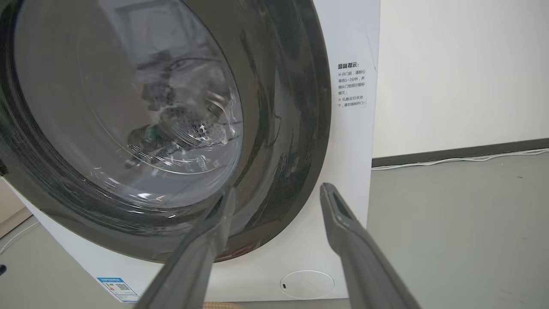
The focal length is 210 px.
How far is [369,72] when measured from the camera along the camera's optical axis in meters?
0.210

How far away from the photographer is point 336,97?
22.4 cm

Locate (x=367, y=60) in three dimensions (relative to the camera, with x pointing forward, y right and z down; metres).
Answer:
(0.205, 0.091, -0.092)

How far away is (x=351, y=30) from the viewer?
19.2 cm

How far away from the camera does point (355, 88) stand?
0.718ft

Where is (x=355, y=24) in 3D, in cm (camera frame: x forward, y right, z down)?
(19.0, 7.4, -11.9)

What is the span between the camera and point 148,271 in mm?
414

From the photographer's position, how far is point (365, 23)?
0.621ft

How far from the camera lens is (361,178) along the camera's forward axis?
276mm

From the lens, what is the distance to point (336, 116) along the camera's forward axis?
0.770ft

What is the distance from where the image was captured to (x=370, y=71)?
0.209m
